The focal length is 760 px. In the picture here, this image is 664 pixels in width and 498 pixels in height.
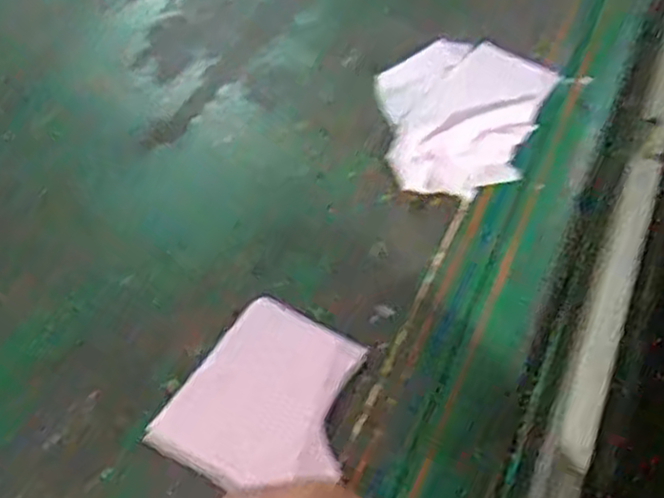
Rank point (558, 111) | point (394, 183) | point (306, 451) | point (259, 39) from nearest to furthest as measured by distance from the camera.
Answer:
point (306, 451) → point (394, 183) → point (558, 111) → point (259, 39)

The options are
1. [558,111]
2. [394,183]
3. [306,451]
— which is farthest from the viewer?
[558,111]

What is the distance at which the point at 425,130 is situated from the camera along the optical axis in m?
0.85

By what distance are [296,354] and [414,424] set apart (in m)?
0.12

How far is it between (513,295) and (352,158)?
22.3cm

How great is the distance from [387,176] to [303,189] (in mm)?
98

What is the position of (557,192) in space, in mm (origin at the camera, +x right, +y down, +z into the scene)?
(252, -63, 829)

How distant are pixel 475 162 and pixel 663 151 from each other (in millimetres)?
222

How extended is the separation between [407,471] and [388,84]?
466 millimetres

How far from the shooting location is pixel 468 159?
815 mm

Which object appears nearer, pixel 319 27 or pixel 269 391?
pixel 269 391

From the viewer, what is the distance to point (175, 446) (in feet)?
1.97

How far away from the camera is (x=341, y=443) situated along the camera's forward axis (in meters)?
0.65

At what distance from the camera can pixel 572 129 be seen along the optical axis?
883 millimetres

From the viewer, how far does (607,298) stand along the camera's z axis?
819 mm

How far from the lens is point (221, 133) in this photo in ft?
2.78

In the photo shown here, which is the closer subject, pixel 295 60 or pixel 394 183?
pixel 394 183

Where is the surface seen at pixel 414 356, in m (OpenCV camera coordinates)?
(0.077, 0.100, 0.699)

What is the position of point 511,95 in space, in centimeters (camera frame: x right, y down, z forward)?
(21.1, -18.1, 87.8)

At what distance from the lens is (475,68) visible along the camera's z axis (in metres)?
0.90

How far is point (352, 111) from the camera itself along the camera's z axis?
84.9 centimetres

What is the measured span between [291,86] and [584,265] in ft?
1.29

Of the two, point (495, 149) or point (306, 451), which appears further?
point (495, 149)
